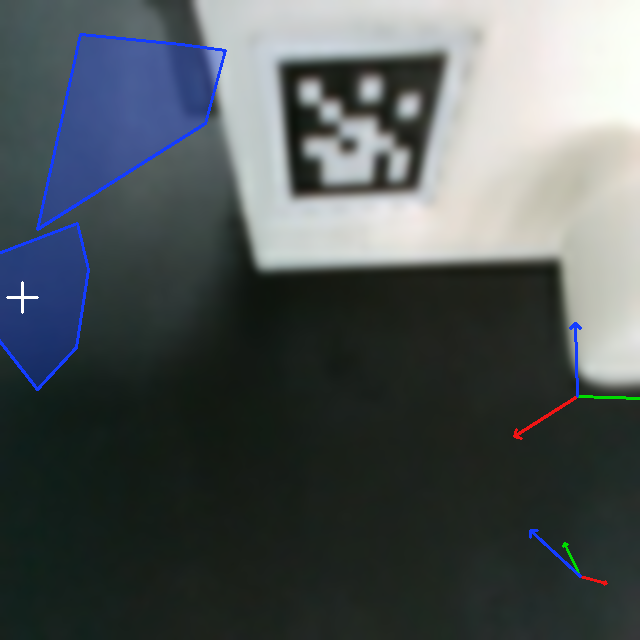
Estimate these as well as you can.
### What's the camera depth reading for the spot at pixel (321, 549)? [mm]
approximately 90 mm

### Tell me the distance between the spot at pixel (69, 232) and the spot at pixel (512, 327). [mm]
approximately 98 mm

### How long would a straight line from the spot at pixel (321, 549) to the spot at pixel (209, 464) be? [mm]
approximately 25 mm

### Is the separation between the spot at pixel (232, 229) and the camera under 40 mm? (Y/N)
N

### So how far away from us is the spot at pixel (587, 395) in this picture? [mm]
approximately 95 mm

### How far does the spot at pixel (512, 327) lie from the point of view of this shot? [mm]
approximately 97 mm

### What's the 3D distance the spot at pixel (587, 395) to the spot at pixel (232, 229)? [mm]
approximately 78 mm

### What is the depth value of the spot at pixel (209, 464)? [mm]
approximately 93 mm

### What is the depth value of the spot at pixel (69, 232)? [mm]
approximately 101 mm

